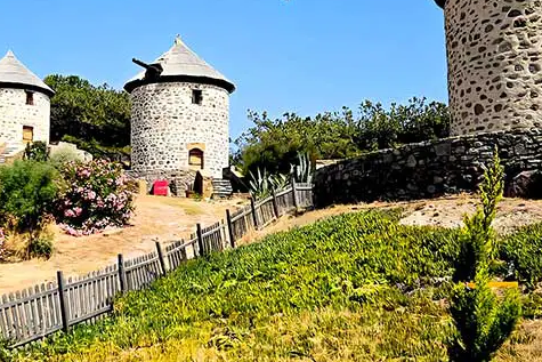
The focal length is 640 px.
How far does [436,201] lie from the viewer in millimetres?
14612

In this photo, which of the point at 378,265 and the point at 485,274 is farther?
the point at 378,265

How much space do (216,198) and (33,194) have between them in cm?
1413

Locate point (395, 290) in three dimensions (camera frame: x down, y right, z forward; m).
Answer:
(1.71, 1.91, 10.24)

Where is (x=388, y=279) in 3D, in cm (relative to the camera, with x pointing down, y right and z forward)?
(161, 188, 1069)

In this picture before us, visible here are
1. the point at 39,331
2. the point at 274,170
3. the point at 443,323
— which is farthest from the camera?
the point at 274,170

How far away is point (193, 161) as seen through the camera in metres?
34.4

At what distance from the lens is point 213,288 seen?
12.0m

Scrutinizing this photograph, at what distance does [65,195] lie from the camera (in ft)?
68.2

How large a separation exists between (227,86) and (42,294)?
2639 cm

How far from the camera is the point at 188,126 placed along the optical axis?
112 feet

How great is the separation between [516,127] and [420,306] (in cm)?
753

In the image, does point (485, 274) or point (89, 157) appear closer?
point (485, 274)

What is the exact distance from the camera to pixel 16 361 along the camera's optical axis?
31.0ft

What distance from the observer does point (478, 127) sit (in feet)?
53.0

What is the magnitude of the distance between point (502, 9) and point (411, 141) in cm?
1582

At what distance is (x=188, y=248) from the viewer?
615 inches

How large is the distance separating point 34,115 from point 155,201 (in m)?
14.7

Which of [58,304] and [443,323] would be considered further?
[58,304]

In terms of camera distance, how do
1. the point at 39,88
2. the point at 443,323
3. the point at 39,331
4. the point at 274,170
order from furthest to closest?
the point at 39,88 > the point at 274,170 > the point at 39,331 > the point at 443,323

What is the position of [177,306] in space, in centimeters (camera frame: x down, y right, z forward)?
(224, -169, 1131)

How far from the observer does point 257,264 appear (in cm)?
1282

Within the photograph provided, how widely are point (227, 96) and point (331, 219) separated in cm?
2223
